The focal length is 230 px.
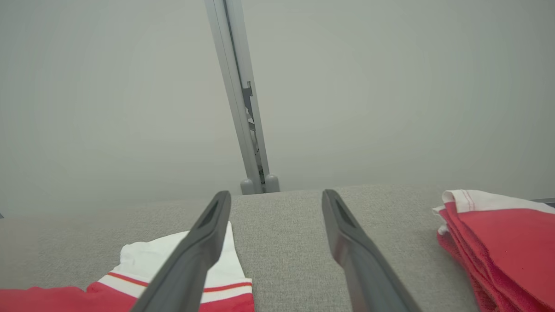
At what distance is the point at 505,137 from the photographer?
588 millimetres

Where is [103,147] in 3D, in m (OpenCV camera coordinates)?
(-0.497, -0.026, 0.634)

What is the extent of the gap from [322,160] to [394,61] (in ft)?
0.949

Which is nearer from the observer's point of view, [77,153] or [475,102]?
[475,102]

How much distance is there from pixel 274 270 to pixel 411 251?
0.455 feet

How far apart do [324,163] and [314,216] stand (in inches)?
14.50

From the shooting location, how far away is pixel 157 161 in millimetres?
649

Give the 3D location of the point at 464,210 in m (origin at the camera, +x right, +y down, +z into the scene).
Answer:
(0.164, 0.048, 0.195)

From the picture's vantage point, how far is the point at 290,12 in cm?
51.2

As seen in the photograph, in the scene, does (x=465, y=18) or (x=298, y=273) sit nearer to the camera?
(x=298, y=273)

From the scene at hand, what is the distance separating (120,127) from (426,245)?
0.716 m

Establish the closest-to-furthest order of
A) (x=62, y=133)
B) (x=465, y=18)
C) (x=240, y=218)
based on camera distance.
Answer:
(x=240, y=218) < (x=465, y=18) < (x=62, y=133)

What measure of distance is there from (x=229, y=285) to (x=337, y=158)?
1.647 feet

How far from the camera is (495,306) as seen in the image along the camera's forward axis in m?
0.149

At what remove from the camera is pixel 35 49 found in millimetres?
540

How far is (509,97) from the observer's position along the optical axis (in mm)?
549

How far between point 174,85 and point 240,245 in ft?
1.541

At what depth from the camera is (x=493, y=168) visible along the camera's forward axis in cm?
62.7

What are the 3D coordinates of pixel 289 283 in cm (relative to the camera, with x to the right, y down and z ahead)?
(1.0, 11.8, 20.1)

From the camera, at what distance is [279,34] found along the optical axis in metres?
0.529

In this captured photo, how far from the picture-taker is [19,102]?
0.588 meters

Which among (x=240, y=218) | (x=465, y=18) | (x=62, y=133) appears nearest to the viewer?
(x=240, y=218)
